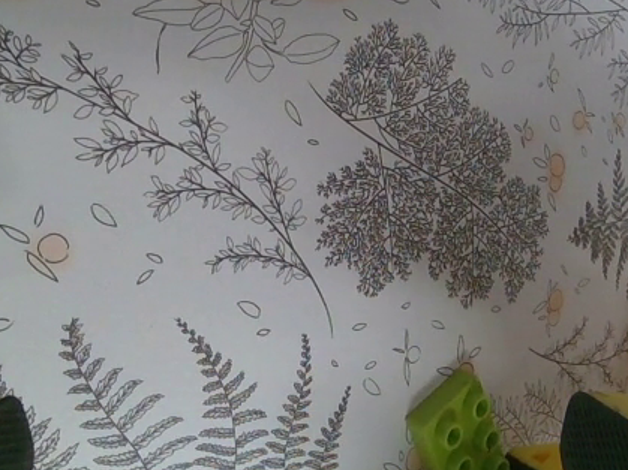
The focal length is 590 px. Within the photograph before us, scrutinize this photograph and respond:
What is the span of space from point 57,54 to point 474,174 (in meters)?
0.152

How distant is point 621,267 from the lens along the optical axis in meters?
0.294

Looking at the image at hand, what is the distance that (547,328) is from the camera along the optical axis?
26.4 cm

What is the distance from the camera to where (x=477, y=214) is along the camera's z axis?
227 mm

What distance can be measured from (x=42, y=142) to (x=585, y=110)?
8.86 inches

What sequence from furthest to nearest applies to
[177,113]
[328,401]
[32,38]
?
1. [328,401]
2. [177,113]
3. [32,38]

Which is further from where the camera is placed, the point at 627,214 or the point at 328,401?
the point at 627,214

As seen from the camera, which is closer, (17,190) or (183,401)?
(17,190)

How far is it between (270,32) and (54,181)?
7.3cm

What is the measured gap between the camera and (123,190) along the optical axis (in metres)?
0.147

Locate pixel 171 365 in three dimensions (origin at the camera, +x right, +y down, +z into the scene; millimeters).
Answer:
(-40, 36, 161)

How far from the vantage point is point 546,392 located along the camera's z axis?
0.270 m

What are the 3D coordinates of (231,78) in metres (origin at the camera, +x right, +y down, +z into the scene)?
(-0.023, -0.044, 0.160)

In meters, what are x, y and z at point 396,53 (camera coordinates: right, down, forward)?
(0.027, -0.061, 0.193)

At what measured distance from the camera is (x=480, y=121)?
0.221 meters

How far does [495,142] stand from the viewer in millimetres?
228

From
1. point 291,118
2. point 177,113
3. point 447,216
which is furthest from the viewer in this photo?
point 447,216

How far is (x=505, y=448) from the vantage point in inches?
10.14

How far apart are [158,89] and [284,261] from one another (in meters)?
0.063

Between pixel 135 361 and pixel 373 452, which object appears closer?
pixel 135 361

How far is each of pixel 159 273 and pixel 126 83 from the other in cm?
5.0

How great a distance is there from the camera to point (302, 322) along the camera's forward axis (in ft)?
0.608

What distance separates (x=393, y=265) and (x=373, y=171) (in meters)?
0.034
